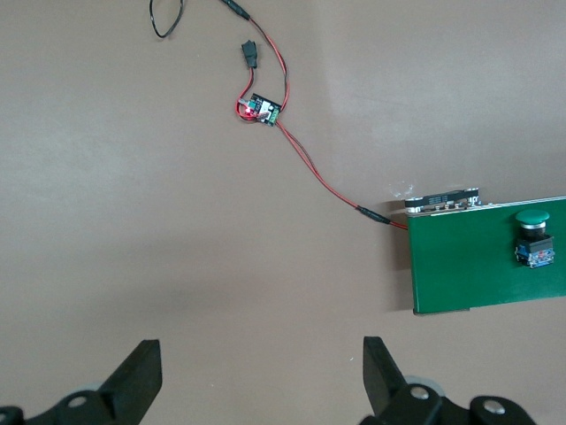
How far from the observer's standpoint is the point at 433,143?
1.789ft

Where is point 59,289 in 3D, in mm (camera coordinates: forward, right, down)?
(582, -387, 126)

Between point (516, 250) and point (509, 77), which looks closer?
point (516, 250)

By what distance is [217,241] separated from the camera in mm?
570

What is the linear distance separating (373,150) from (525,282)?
0.978 feet

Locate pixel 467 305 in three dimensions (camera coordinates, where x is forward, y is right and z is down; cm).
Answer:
(50.9, 27.2, 13.3)

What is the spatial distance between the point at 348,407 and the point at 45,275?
57.7cm

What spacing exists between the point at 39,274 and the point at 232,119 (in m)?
0.421

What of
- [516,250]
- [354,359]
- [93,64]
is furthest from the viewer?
[354,359]

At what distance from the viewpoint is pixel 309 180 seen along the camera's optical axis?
21.84 inches

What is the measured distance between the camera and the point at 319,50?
0.526 metres

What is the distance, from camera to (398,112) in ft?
1.767

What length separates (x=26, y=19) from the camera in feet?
1.706

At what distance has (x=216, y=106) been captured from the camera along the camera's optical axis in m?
0.539

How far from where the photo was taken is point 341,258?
573mm

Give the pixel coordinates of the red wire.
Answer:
(316, 173)

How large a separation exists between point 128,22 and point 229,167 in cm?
26.7

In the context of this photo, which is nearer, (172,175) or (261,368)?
(172,175)
